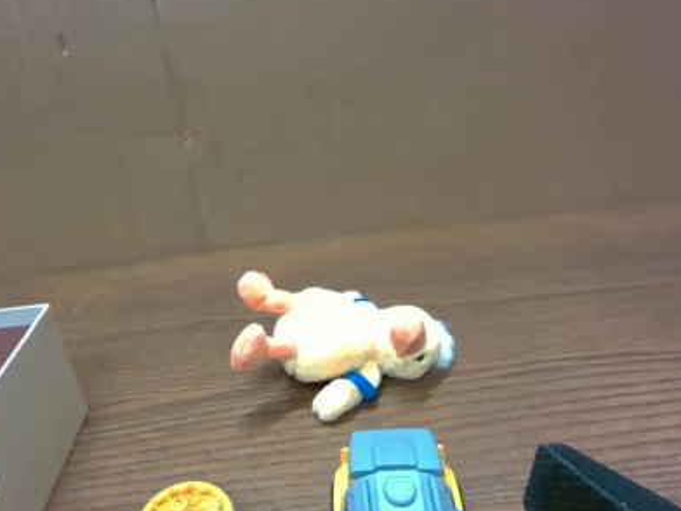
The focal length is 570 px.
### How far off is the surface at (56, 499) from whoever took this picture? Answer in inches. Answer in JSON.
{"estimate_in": 12.5}

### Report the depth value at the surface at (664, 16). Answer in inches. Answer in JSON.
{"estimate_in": 21.9}

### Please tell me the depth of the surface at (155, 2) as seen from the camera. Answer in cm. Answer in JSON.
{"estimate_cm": 50.9}

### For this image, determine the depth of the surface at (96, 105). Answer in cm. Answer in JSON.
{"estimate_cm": 54.1}

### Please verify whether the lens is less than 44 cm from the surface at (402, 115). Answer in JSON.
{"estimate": false}

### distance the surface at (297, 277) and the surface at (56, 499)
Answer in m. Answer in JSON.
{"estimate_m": 0.301}

